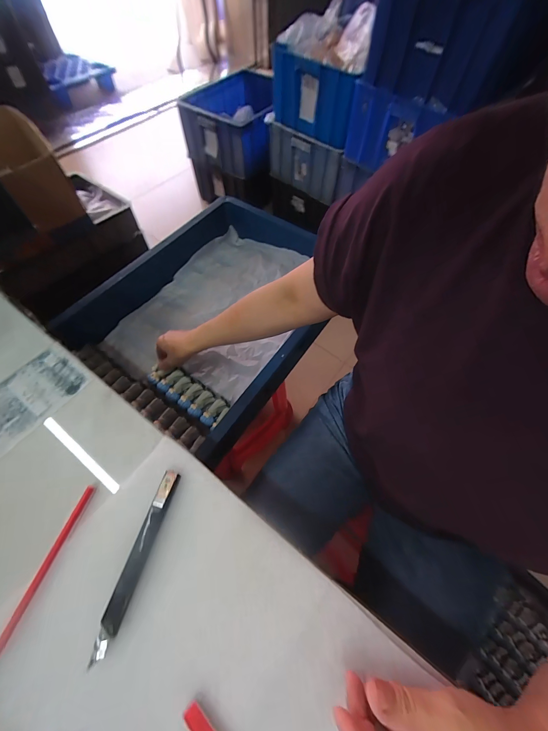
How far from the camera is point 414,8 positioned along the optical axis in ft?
2.625

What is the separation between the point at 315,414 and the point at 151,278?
507mm

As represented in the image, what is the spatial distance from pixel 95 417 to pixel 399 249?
0.332m

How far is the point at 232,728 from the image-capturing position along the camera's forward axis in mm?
203

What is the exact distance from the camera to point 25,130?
1.015 meters

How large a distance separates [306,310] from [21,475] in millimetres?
364

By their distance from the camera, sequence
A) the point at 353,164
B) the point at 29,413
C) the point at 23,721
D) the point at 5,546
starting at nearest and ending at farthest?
the point at 23,721, the point at 5,546, the point at 29,413, the point at 353,164

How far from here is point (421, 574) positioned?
1.332ft

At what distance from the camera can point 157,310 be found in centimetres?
69.6

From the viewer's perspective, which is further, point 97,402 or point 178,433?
point 178,433

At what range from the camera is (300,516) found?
0.431m

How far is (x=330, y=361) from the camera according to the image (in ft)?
3.734

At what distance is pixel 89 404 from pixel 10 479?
95 millimetres

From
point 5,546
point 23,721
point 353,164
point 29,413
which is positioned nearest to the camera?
point 23,721

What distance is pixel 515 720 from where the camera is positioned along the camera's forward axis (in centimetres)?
17.8

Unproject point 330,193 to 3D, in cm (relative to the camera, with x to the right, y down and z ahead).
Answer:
(26.8, -81.4, 138.5)

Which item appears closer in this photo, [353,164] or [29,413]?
[29,413]

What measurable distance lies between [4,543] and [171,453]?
160 millimetres

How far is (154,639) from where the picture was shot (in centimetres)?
22.3

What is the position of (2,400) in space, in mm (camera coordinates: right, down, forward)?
(-301, 39, 325)

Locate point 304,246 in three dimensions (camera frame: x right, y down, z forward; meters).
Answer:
(0.079, -0.309, 0.759)

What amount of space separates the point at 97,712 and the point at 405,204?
418mm

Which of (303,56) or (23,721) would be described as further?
(303,56)
